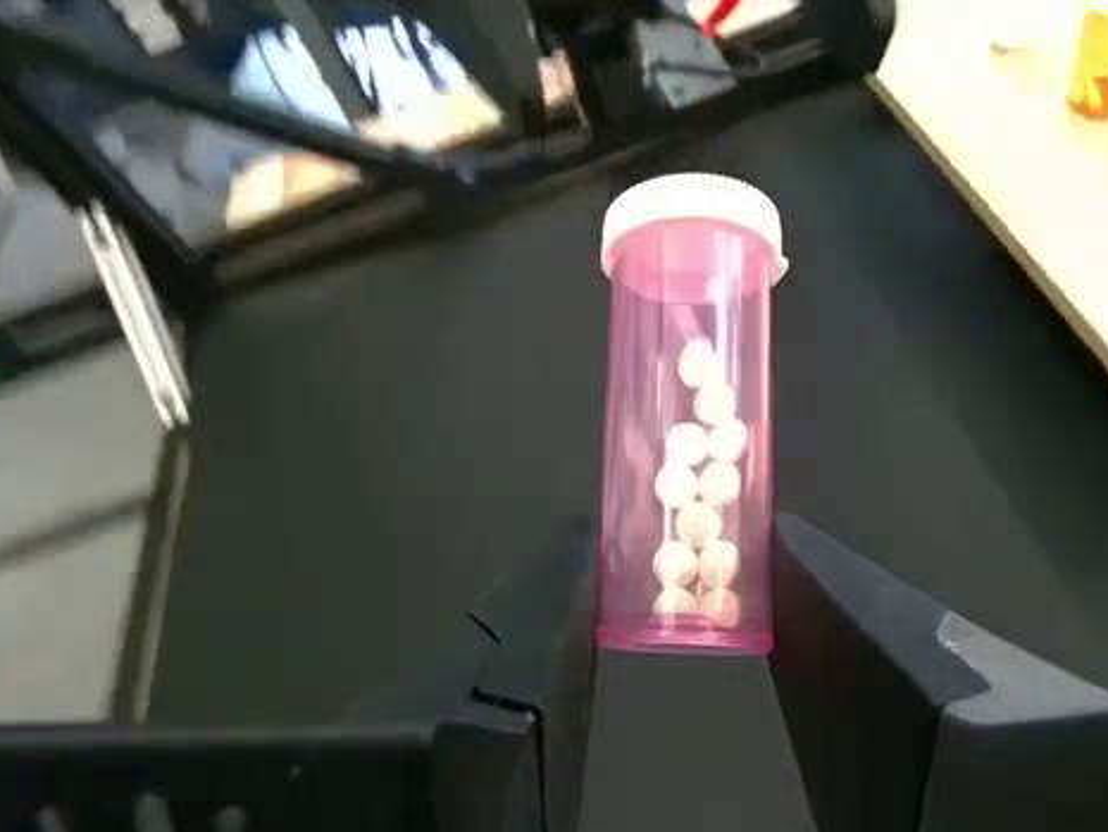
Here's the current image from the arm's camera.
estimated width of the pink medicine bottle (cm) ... 2.1
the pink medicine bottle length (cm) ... 6.2
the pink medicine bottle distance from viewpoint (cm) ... 10.4
